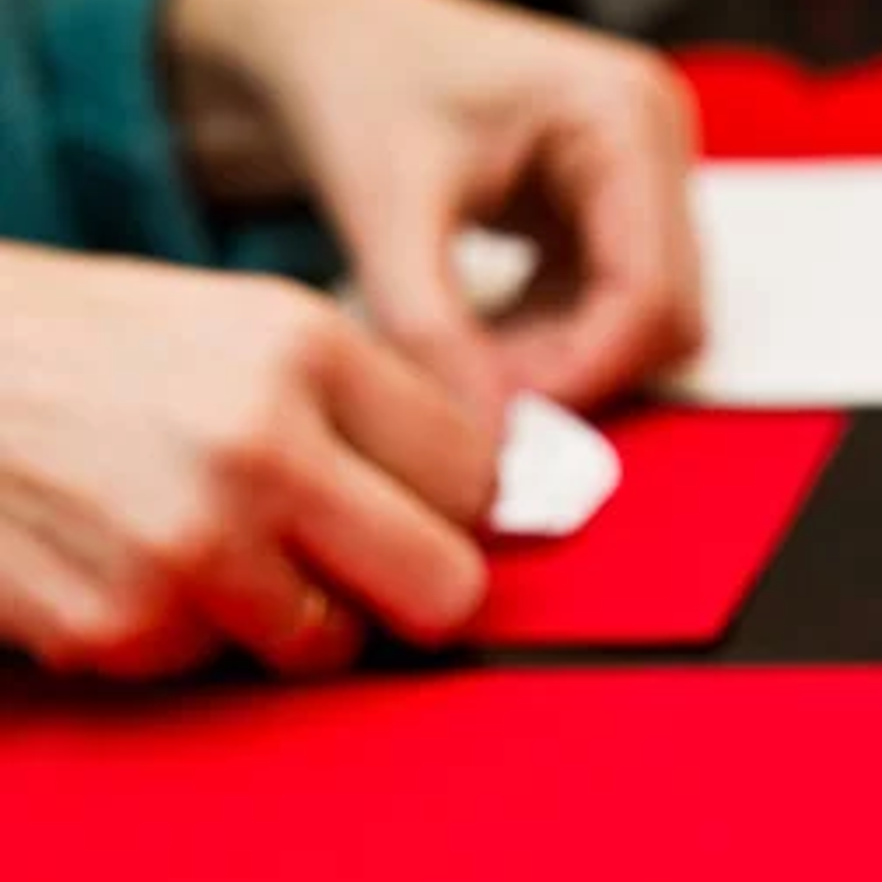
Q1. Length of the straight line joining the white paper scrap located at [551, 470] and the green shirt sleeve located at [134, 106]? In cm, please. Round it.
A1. around 19 cm

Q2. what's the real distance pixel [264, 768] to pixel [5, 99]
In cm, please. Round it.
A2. around 28 cm

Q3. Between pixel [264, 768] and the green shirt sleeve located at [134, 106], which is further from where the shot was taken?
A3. the green shirt sleeve located at [134, 106]

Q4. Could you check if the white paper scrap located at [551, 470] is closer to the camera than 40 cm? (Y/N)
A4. N

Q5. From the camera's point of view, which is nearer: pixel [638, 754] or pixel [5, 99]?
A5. pixel [638, 754]

